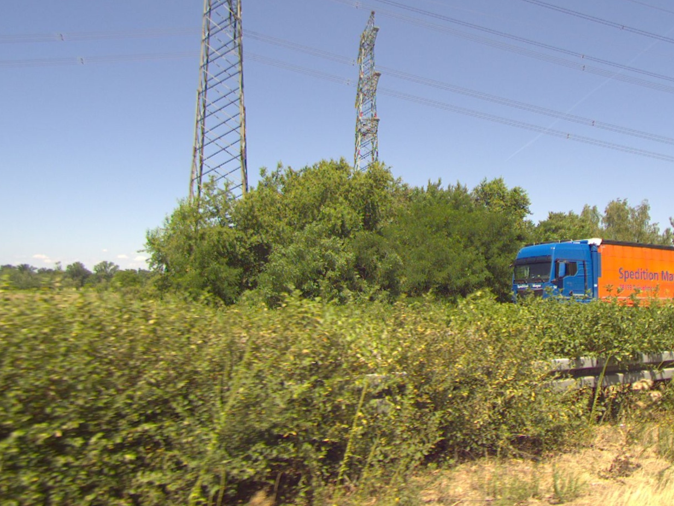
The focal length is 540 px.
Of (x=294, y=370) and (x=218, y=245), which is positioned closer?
(x=294, y=370)

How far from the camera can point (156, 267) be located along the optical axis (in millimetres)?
31133

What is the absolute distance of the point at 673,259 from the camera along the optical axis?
25251 mm

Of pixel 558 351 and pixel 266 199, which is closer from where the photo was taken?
pixel 558 351

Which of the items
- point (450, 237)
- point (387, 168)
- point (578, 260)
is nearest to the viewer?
point (578, 260)

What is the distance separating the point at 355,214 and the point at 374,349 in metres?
27.6

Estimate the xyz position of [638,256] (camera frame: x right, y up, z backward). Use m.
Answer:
(14.13, -0.13, -24.01)

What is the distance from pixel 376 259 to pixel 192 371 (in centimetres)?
2686

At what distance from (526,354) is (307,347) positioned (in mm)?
2051

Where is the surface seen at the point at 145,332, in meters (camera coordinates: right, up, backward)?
(-1.18, -0.48, -3.46)

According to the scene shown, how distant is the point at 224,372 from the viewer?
358 cm

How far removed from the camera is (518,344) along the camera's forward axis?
177 inches

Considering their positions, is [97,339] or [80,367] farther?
[97,339]

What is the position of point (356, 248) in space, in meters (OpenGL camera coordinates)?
(1.15, 0.25, -30.35)

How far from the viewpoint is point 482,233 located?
34550 mm

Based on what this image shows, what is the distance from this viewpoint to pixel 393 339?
4.23m

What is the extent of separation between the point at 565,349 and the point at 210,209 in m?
26.5

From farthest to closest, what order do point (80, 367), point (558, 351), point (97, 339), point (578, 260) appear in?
point (578, 260)
point (558, 351)
point (97, 339)
point (80, 367)

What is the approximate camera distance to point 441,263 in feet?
107

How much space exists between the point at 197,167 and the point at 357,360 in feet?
152

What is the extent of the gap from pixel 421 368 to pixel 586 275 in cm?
2098

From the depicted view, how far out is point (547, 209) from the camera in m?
64.5

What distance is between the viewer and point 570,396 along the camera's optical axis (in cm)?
498
